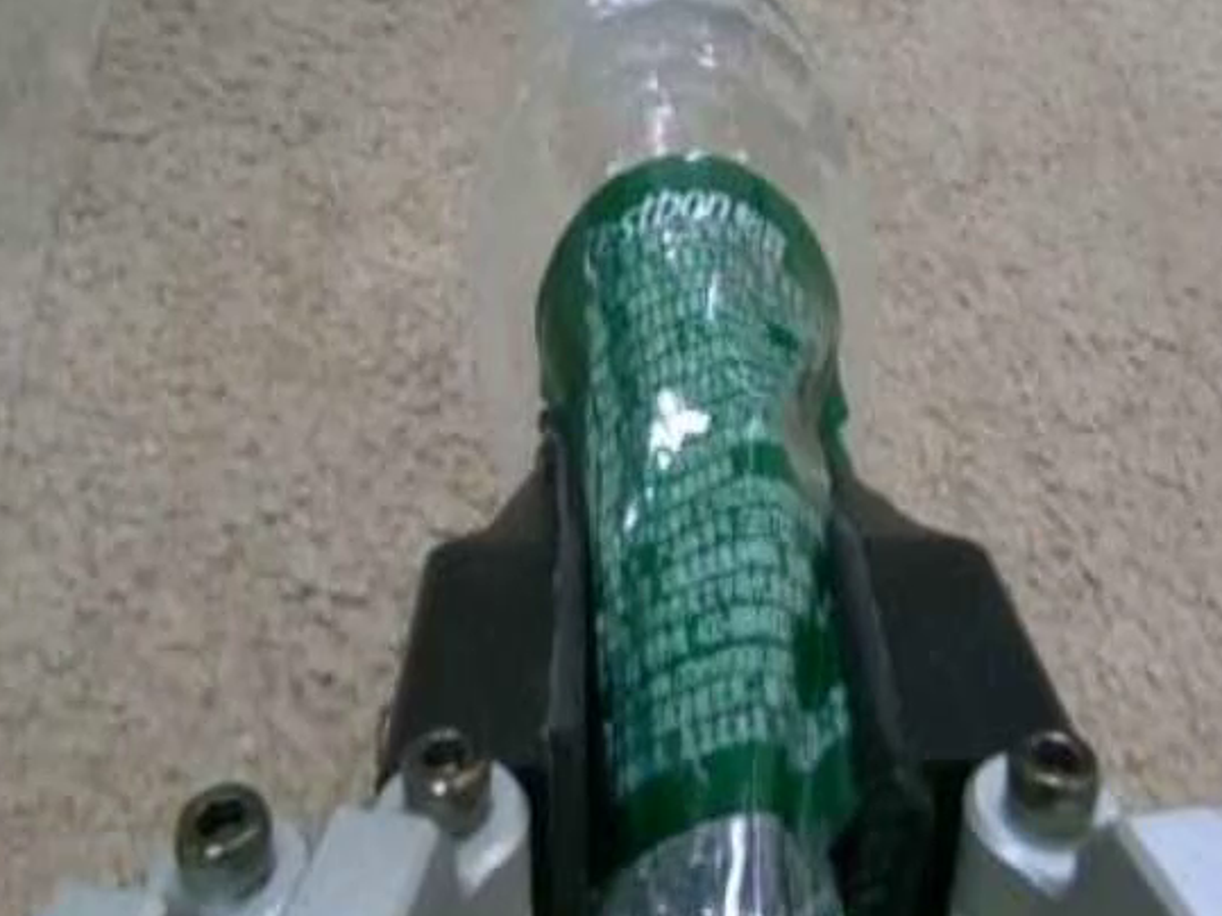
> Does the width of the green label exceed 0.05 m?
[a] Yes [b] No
b
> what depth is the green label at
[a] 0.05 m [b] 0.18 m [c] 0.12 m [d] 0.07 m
c
